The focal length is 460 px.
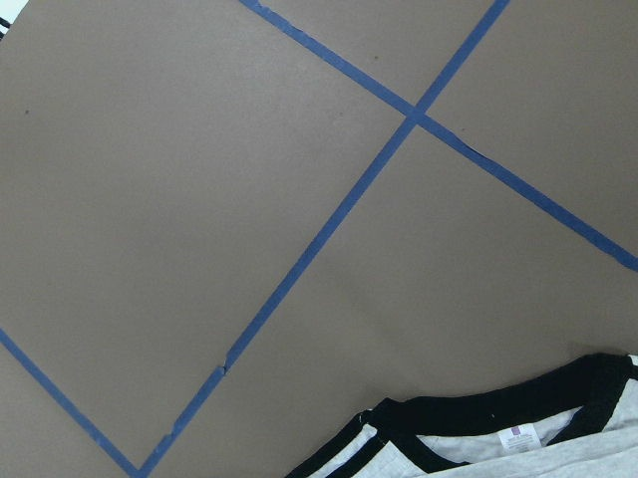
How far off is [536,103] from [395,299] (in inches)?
7.40

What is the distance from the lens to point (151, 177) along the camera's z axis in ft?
1.400

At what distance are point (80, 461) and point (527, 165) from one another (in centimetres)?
46.3

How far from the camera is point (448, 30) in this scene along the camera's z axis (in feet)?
1.237

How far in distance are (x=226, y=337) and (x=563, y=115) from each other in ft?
1.064

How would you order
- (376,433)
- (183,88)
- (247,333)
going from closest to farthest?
(376,433), (247,333), (183,88)

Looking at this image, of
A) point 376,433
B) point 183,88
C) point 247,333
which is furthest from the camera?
point 183,88

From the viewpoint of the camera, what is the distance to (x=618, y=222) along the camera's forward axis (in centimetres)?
33.7

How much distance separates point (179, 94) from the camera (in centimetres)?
42.8

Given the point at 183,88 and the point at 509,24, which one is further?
the point at 183,88

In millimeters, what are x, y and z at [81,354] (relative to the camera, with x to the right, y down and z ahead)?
(-222, 108, 427)

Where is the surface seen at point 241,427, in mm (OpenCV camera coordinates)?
(-66, 160, 386)

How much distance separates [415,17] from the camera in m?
0.384

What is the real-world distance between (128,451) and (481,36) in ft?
1.525

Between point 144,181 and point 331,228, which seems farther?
point 144,181

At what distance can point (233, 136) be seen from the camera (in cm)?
41.1

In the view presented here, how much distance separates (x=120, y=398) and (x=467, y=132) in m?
0.378

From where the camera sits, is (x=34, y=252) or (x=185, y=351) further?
(x=34, y=252)

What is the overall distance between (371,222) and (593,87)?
0.645 ft

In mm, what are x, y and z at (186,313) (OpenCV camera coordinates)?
(-118, 67, 407)

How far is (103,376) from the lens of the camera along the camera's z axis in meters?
0.420

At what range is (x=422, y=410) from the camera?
0.355 metres

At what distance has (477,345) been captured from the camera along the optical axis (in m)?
0.352
